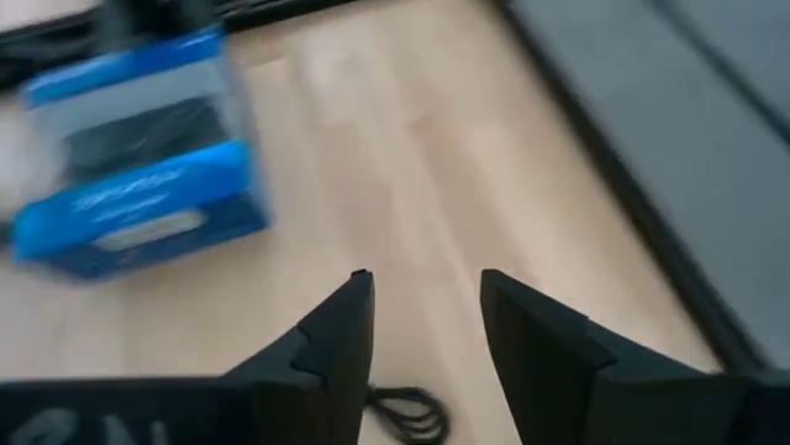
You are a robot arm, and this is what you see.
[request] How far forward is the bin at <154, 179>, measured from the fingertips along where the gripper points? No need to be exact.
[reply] 20 cm
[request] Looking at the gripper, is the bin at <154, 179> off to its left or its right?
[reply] left
